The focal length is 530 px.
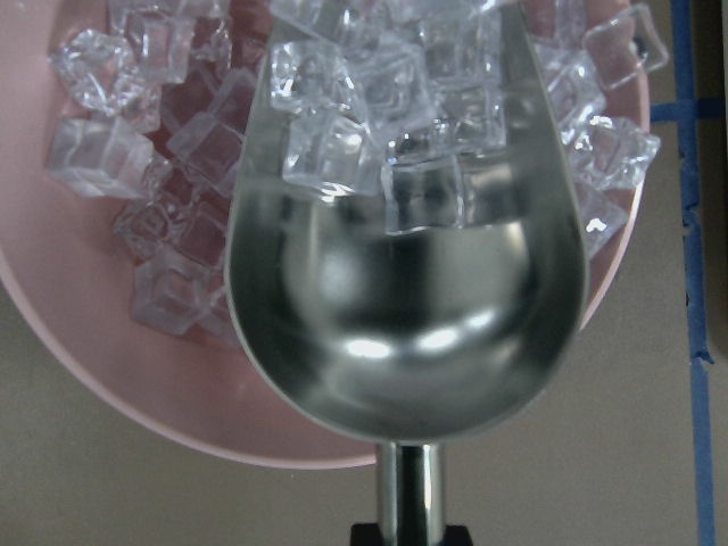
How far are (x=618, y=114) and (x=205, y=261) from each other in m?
0.159

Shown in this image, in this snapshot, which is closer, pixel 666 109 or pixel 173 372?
pixel 173 372

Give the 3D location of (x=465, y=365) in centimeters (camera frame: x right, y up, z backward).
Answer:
(2.6, -2.5, -13.7)

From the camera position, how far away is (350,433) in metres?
0.126

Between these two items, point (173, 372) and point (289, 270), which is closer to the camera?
point (289, 270)

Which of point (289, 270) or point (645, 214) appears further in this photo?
point (645, 214)

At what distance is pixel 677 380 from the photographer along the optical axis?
281 millimetres

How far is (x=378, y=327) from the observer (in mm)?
145

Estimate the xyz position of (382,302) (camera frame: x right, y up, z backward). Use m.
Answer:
(0.005, -0.009, -0.148)

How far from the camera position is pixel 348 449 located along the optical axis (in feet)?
0.574

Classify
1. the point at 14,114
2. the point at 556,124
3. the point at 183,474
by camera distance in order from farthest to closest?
the point at 183,474
the point at 14,114
the point at 556,124

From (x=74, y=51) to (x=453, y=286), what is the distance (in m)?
0.158

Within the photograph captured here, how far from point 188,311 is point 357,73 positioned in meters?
0.108

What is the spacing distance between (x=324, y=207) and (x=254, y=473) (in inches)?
6.68

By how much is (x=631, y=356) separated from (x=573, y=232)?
0.565 ft

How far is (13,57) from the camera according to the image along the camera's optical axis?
0.176 m

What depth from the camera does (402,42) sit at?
0.498ft

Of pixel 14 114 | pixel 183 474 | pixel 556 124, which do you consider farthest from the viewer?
pixel 183 474

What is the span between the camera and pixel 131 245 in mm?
197

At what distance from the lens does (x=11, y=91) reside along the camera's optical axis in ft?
0.581

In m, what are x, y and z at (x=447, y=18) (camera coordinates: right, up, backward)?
(0.023, 0.071, -0.148)

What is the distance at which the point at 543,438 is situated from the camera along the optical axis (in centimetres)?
27.8

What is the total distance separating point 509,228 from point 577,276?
2.4 cm
